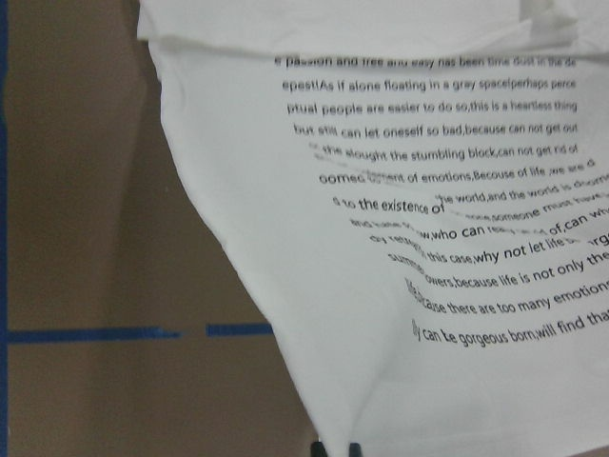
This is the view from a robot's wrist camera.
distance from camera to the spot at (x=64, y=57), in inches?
13.0 in
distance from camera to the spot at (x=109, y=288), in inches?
13.4 in
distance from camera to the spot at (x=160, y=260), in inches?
13.7 in
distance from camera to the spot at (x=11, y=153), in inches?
12.8 in
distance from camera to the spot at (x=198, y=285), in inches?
13.9 in
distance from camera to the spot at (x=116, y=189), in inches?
13.3 in
